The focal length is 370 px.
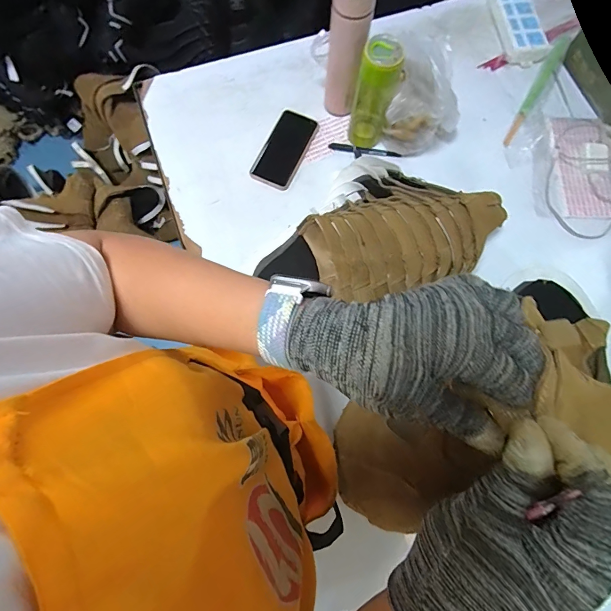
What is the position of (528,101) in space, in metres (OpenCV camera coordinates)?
(0.469, -0.428, 0.781)

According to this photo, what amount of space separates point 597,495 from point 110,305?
1.003 ft

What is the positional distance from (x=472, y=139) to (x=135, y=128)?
1.152 meters

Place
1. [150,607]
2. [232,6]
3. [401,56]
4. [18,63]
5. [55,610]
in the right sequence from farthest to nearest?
[18,63]
[232,6]
[401,56]
[150,607]
[55,610]

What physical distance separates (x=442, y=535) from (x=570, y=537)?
0.060 meters

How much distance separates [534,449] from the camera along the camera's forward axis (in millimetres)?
195

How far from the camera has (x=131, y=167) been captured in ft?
4.897

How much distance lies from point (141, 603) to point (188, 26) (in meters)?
1.540

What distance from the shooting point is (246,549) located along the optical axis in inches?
9.52

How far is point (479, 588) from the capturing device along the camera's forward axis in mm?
185

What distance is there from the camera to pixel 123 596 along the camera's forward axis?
0.161m

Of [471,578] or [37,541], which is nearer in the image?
[37,541]

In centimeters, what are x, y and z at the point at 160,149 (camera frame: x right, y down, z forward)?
(-28.8, -31.0, 73.8)

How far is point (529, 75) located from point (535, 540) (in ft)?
3.146

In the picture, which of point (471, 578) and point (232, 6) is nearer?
point (471, 578)

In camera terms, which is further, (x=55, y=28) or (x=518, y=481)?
(x=55, y=28)

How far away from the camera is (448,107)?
0.689 metres

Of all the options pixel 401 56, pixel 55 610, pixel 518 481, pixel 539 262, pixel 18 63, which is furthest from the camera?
pixel 18 63

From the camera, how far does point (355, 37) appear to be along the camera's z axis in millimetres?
604

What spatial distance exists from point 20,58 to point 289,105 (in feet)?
3.950

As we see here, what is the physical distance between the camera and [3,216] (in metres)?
0.252

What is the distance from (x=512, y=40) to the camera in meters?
0.793

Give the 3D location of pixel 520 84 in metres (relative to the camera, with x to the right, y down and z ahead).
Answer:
(0.468, -0.481, 0.807)
